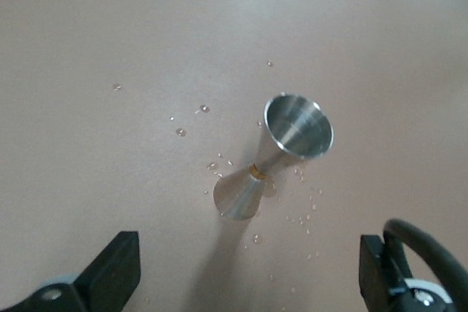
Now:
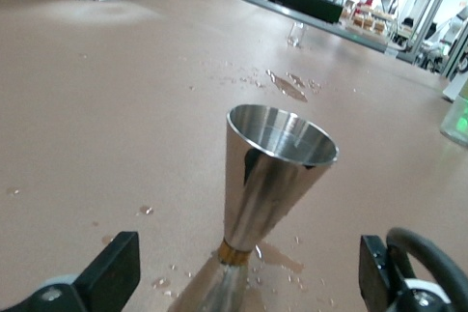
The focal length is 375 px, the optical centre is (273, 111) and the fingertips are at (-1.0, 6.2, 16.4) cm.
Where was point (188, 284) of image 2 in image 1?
[229, 174]
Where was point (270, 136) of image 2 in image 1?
[288, 133]
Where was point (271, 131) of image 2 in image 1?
[289, 128]
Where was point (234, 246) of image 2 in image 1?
[259, 170]
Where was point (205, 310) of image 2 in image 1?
[238, 197]
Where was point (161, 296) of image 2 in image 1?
[212, 174]
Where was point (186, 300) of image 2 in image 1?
[227, 185]
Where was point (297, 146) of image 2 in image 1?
[304, 140]
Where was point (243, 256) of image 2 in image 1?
[264, 176]
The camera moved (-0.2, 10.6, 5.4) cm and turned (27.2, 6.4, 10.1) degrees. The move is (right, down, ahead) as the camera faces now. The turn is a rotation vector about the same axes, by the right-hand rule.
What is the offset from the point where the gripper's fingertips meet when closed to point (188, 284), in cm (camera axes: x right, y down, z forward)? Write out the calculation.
Same point in image 1: (229, 174)
Lens distortion: small
Without the rotation = (229, 174) rotated by (-27.2, -6.4, -10.1) degrees = (203, 408)
Shift in y = 408 - 284 = 124 px
Pixels from centre = 408 - 111 = 297 px
Depth = (focal length * move down - pixels from centre * move ahead) / shift = (375 * 10.6 - 297 * 5.4) / 124 = (3975 - 1603.8) / 124 = 2371.2 / 124 = 19.1 cm
Right of the camera = (x - centre x) * depth / focal length = (188 - 273) * 19.1 / 375 = -4.3 cm
Down from the camera = (y - centre y) * depth / focal length = (284 - 111) * 19.1 / 375 = 8.8 cm
From the fingertips = (right, down, depth) - fingertips = (-4.3, 8.8, 19.1) - (-1.0, 6.2, 16.4) = (-3.3, 2.6, 2.7) cm
Between the fingers? no
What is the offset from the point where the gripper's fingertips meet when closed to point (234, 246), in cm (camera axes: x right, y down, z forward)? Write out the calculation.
Same point in image 1: (259, 170)
Lens distortion: small
Without the rotation = (259, 170) rotated by (-27.2, -6.4, -10.1) degrees = (240, 392)
Shift in y = 392 - 246 = 146 px
Pixels from centre = 392 - 111 = 281 px
Depth = (focal length * move down - pixels from centre * move ahead) / shift = (375 * 10.6 - 281 * 5.4) / 146 = (3975 - 1517.4) / 146 = 2457.6 / 146 = 16.8 cm
Right of the camera = (x - centre x) * depth / focal length = (234 - 273) * 16.8 / 375 = -1.7 cm
Down from the camera = (y - centre y) * depth / focal length = (246 - 111) * 16.8 / 375 = 6.0 cm
From the fingertips = (right, down, depth) - fingertips = (-1.7, 6.0, 16.8) - (-1.0, 6.2, 16.4) = (-0.7, -0.2, 0.4) cm
Between the fingers? yes
